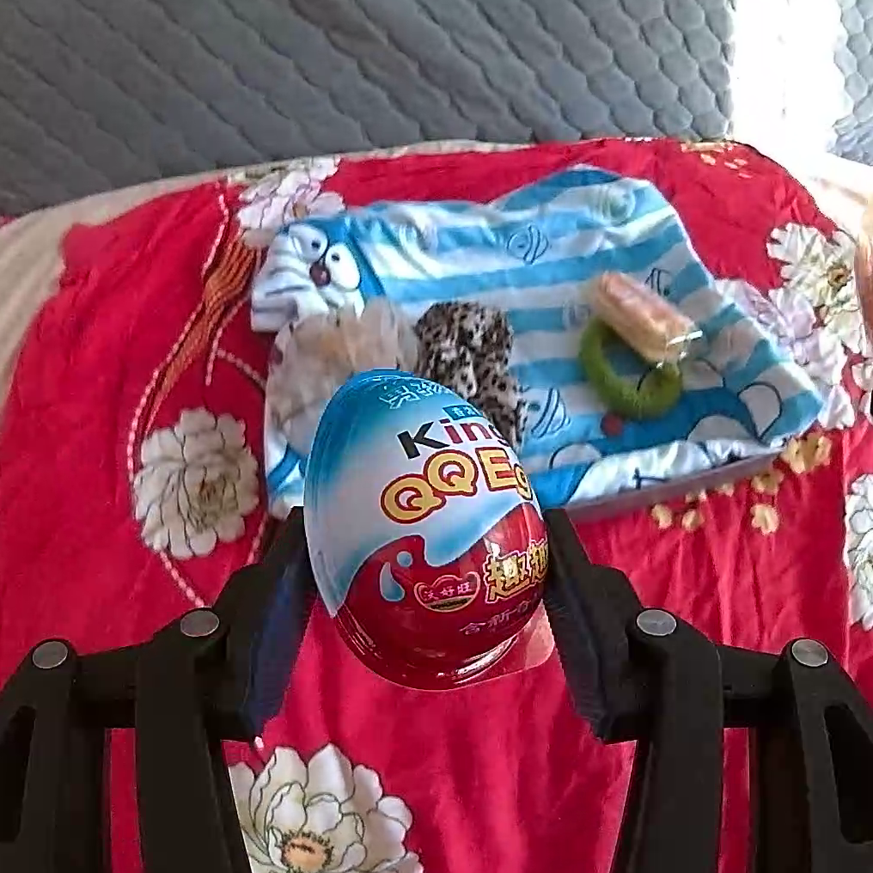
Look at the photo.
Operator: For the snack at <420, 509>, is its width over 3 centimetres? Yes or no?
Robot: yes
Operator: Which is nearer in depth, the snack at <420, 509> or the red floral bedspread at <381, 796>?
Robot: The snack is the nearer one.
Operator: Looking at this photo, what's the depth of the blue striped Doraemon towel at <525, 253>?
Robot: Somewhere near 40.4 centimetres.
